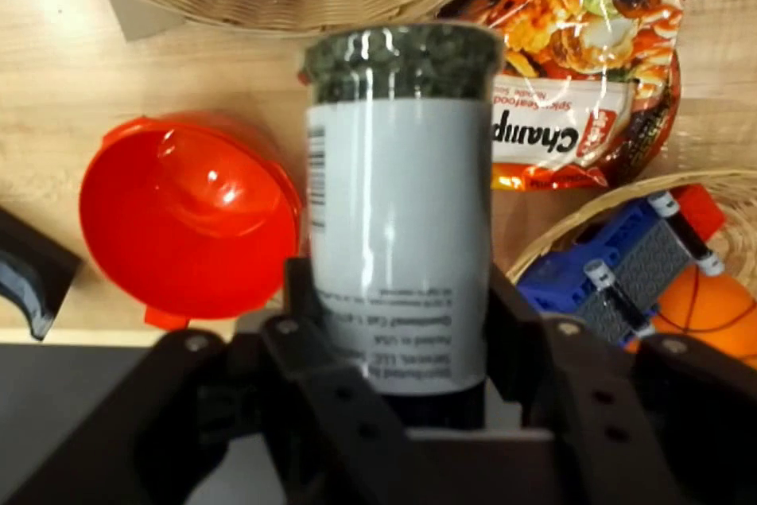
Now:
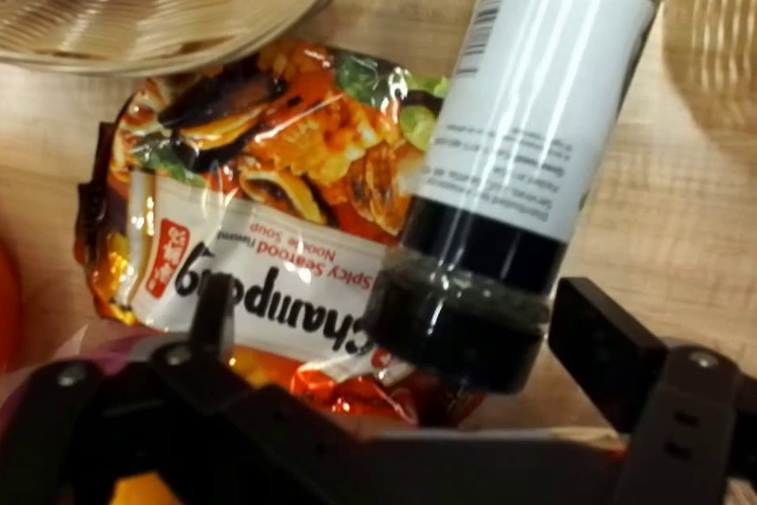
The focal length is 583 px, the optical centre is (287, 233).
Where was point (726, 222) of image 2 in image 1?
out of view
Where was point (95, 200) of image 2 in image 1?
hidden
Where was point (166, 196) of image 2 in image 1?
hidden
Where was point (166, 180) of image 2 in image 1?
hidden
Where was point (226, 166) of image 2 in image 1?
hidden
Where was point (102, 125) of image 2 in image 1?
hidden
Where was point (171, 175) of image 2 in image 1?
hidden
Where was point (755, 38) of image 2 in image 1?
out of view
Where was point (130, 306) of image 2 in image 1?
hidden
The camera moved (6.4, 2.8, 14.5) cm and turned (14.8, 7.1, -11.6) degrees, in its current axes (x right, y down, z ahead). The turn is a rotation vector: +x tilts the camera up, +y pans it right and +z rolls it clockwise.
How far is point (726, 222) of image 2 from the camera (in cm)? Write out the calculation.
Same point in image 1: out of view, so can't triangulate
Depth by eye: about 22.0 cm
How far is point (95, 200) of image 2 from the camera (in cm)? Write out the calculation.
Same point in image 1: hidden, so can't triangulate
Depth by eye: about 22.1 cm
